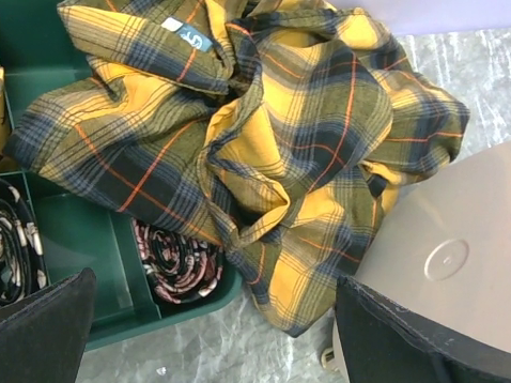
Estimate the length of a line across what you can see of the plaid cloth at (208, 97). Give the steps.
Real size ≈ 30.5 cm
Edge pixels: (61, 4), (385, 210)
Size in pixels = √((385 - 61)² + (210 - 4)²) = 384 px
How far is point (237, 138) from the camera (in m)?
0.267
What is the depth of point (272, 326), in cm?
38.8
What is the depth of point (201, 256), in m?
0.311
